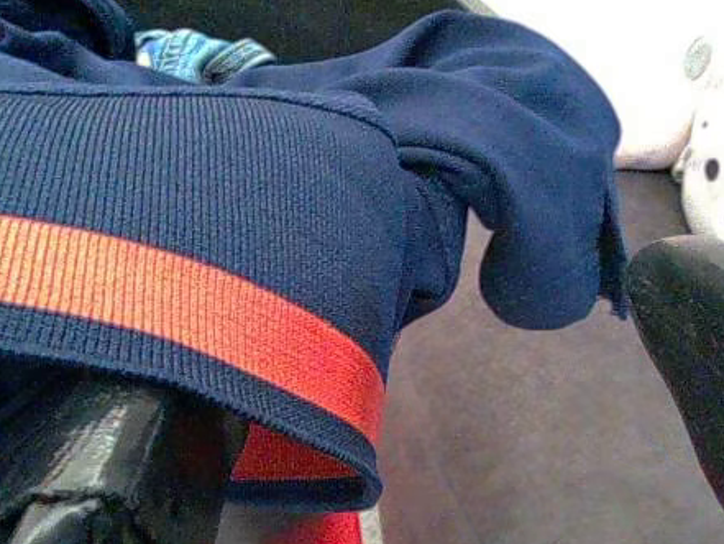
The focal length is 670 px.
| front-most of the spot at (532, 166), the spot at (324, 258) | the spot at (324, 258) |
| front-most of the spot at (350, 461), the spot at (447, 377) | the spot at (350, 461) |
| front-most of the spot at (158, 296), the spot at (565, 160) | the spot at (158, 296) |
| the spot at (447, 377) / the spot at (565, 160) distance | 39.5 centimetres |
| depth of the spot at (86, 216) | 8.0 centimetres |
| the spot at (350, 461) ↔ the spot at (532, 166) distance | 9.6 centimetres |
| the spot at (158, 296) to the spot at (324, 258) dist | 2.6 centimetres |
